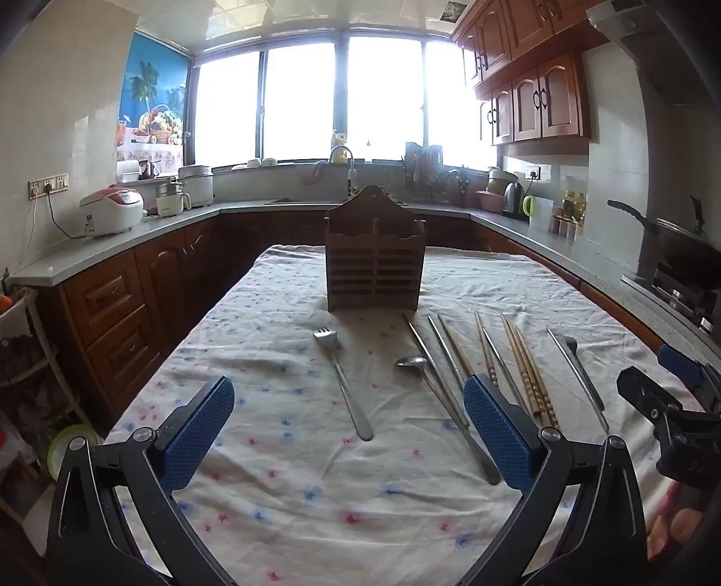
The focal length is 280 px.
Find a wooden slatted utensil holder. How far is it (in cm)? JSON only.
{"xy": [375, 261], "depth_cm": 39.5}
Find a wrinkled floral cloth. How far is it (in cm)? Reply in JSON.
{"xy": [315, 496], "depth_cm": 15.7}
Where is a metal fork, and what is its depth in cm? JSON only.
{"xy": [342, 381], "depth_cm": 27.5}
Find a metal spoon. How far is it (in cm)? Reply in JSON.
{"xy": [474, 447], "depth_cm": 19.2}
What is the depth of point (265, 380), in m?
0.272
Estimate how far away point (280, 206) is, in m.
1.427
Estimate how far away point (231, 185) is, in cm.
191.9
